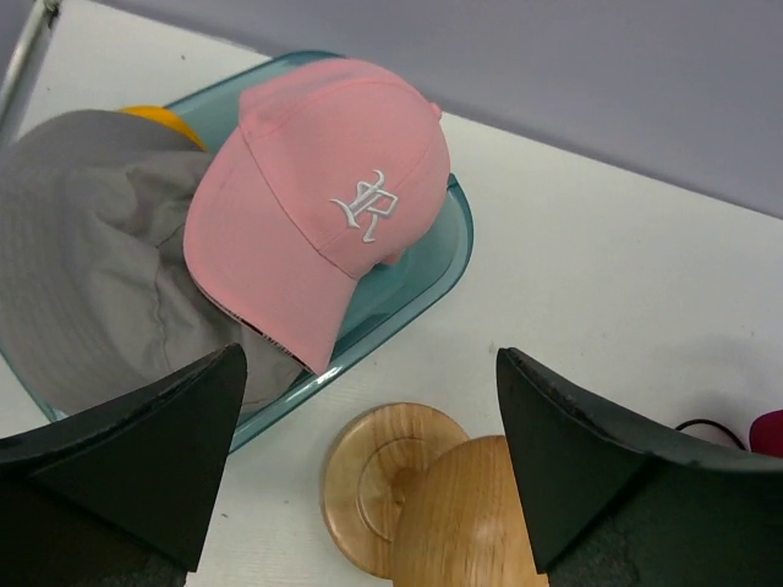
Operator: Going by the picture, should the fabric @ (104, 312) be shifted left or right to make it more off-centre?
A: right
B: left
Robot: B
Operator: From the camera's view, to sweep the brim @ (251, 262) away from the gripper, do you sweep to the right?
A: yes
B: no
Robot: B
